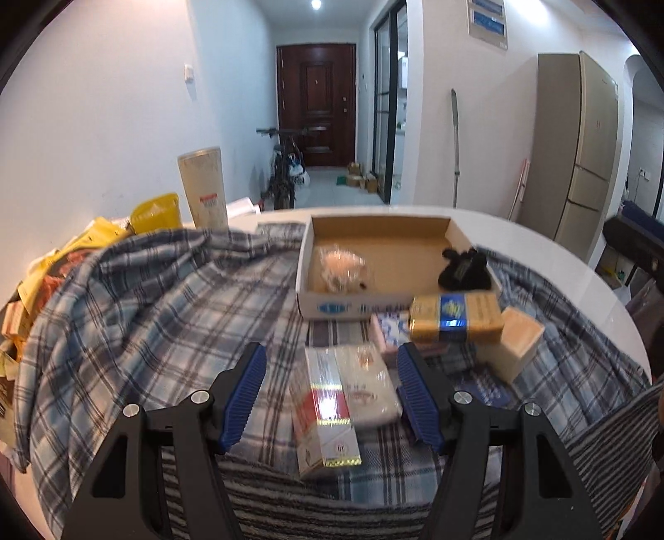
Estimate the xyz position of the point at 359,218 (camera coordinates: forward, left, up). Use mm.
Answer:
(396, -44, 99)

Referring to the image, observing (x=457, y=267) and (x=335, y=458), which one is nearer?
(x=335, y=458)

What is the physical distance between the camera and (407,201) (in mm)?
1667

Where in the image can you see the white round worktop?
(572, 266)

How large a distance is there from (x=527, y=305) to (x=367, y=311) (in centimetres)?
22.5

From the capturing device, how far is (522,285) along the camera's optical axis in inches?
11.86

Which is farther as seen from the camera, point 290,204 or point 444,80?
point 290,204

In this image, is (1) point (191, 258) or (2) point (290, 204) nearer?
(1) point (191, 258)

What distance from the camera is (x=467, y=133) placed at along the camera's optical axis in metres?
1.250

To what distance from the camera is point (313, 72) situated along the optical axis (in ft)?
9.659

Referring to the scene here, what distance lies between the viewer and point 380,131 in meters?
2.520

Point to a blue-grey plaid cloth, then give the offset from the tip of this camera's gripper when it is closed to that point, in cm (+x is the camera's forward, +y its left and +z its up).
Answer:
(145, 312), offset (14.3, 24.9, -0.8)

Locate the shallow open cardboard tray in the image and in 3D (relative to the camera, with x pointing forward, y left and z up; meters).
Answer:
[382,300], at (0.259, -0.052, -0.021)

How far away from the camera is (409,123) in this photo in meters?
1.410

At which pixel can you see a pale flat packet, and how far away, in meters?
(367, 388), 0.189 meters

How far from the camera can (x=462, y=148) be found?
1.314 metres

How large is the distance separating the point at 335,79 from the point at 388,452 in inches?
169.78

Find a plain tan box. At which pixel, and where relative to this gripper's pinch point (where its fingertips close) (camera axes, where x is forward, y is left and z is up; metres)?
[517,337], offset (0.052, -0.168, -0.017)

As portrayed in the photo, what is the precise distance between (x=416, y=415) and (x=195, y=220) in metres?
0.474

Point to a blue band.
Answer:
(454, 317)

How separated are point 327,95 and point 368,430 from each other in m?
4.234

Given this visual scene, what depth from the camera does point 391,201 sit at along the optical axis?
261.1 centimetres

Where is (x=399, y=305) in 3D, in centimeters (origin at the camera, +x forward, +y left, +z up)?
(26.2, -7.1, -2.6)
